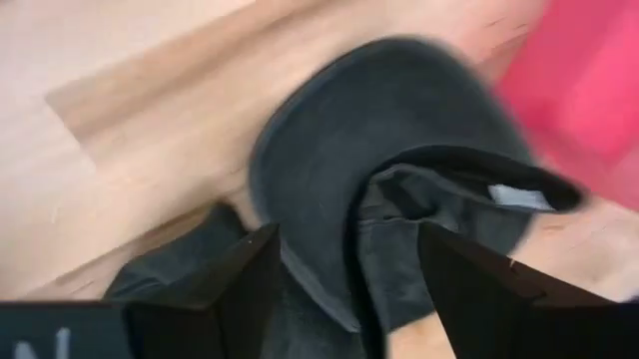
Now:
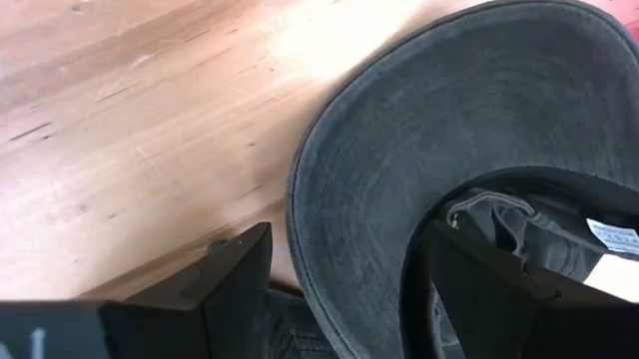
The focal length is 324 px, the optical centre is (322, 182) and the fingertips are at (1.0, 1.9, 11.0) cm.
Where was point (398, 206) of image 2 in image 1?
[336, 179]
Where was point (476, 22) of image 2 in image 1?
[361, 55]
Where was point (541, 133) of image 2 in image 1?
[428, 125]
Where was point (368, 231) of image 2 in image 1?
[313, 196]
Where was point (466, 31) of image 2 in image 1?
[357, 61]
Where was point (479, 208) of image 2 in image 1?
[395, 177]
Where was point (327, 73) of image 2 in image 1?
[279, 92]
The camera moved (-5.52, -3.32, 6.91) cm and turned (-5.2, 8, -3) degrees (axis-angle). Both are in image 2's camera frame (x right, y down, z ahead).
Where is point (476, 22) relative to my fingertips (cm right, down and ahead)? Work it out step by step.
In image 1: (361, 55)
Lens distortion: small
With the camera's turn undone = (361, 55) rotated by (5.2, -8, 3) degrees = (324, 22)
Shift in x = 324 - 476 = -152 px
Pixels from centre = 324 - 322 = 2 px
Depth = (focal length * move right - pixels from centre * move ahead) / shift = (324 * (-5.52) - 2 * 6.91) / (-152) = (-1788.48 - 13.82) / (-152) = -1802.3 / (-152) = 11.9 cm
Right of the camera = (x - centre x) * depth / focal length = (476 - 322) * 11.9 / 324 = 5.7 cm
Down from the camera = (y - centre y) * depth / focal length = (22 - 182) * 11.9 / 324 = -5.9 cm
From the fingertips = (right, down, depth) - fingertips = (5.7, -5.9, 11.9) - (1.0, 1.9, 11.0) = (4.7, -7.8, 0.9) cm
Would closing now pinch that exact spot? no
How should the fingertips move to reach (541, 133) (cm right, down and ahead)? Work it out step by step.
In image 1: (428, 125)
Lens distortion: small
With the camera's turn undone = (428, 125) rotated by (5.2, -8, 3) degrees = (385, 101)
Shift in x = 385 - 541 = -156 px
Pixels from centre = 385 - 322 = 63 px
Depth = (focal length * move right - pixels from centre * move ahead) / shift = (324 * (-5.52) - 63 * 6.91) / (-156) = (-1788.48 - 435.33) / (-156) = -2223.81 / (-156) = 14.3 cm
Right of the camera = (x - centre x) * depth / focal length = (541 - 322) * 14.3 / 324 = 9.7 cm
Down from the camera = (y - centre y) * depth / focal length = (133 - 182) * 14.3 / 324 = -2.2 cm
From the fingertips = (right, down, depth) - fingertips = (9.7, -2.2, 14.3) - (1.0, 1.9, 11.0) = (8.7, -4.1, 3.3) cm
Would closing now pinch that exact spot? no
